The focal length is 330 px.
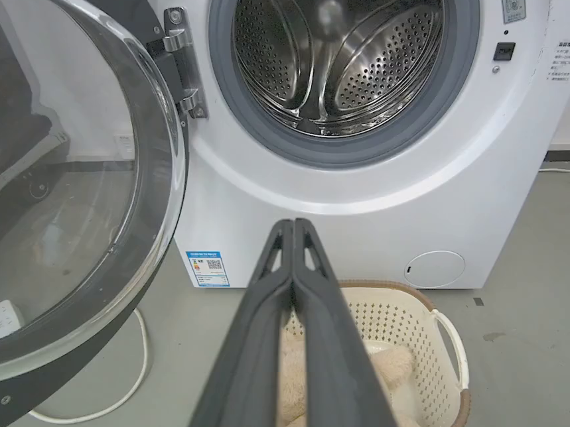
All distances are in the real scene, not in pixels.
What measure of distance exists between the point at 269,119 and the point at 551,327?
662 millimetres

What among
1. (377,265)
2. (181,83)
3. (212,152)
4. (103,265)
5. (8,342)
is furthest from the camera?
(377,265)

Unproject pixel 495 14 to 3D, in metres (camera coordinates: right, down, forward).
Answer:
(0.248, -0.236, 0.358)

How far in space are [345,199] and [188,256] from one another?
325 millimetres

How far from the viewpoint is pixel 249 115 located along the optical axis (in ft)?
1.548

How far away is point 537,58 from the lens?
376 millimetres

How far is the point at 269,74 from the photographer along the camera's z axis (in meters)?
0.775

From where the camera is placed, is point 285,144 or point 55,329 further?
point 285,144

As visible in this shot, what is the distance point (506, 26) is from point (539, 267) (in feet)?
1.908

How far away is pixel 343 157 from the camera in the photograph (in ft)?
1.645

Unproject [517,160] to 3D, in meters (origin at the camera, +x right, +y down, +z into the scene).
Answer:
(0.340, -0.078, 0.450)

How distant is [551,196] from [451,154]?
671 millimetres

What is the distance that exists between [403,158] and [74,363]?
0.490 m

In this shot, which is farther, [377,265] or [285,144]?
[377,265]

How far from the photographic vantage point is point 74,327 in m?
0.271

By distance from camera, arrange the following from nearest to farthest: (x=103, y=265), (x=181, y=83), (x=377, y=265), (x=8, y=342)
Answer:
1. (x=8, y=342)
2. (x=103, y=265)
3. (x=181, y=83)
4. (x=377, y=265)

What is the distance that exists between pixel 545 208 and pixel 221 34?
3.094 feet

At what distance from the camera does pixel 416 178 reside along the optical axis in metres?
0.505

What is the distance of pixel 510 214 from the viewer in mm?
513

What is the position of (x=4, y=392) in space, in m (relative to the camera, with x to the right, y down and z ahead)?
(-0.259, 0.166, 0.300)

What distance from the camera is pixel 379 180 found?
51.6 cm

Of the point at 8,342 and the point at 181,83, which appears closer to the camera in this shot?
the point at 8,342

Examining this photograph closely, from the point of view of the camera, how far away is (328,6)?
0.663 m
